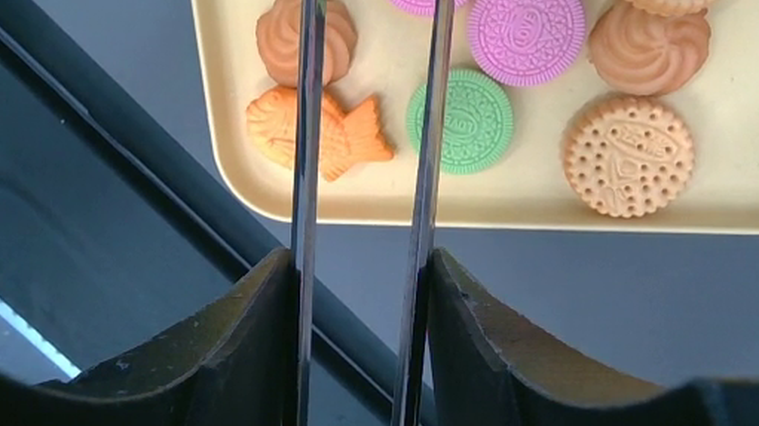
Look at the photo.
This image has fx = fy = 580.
If the dotted cookie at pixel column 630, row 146 were pushed to the right in the image, would it end up nearer the photo's centre?
Answer:
no
Panning which way, right or left, would be sensible if you want the dotted cookie centred in the shot?
Answer:
right
